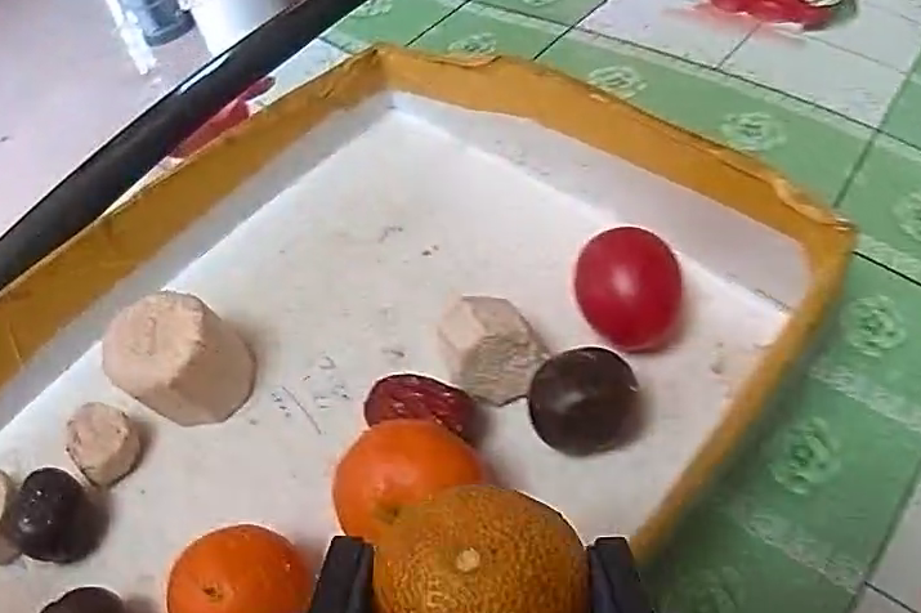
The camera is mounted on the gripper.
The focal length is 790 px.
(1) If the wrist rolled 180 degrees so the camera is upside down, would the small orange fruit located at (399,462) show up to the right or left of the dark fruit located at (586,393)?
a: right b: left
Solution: a: right
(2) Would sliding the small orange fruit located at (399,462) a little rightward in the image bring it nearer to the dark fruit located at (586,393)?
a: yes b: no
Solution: a: yes
